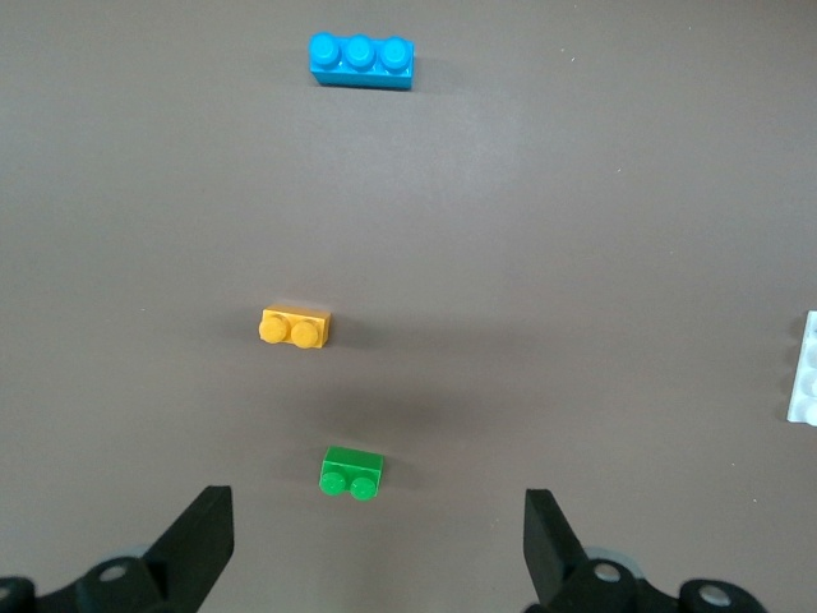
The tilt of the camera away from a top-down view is 10 deg.
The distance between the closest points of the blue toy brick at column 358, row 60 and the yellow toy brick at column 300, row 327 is 0.219 meters.
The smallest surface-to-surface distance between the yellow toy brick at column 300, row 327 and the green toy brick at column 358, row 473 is 0.124 meters.
